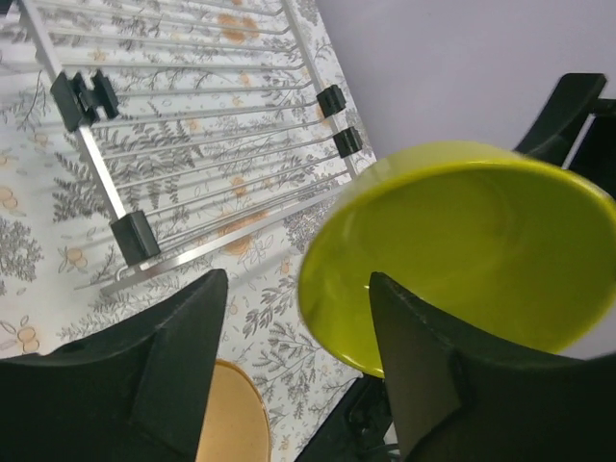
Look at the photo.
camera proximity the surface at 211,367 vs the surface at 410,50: The surface at 211,367.
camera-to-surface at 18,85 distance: 27 centimeters.
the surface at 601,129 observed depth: 21 centimeters.
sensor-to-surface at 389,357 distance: 12 centimeters.
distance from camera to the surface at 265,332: 39 centimeters.
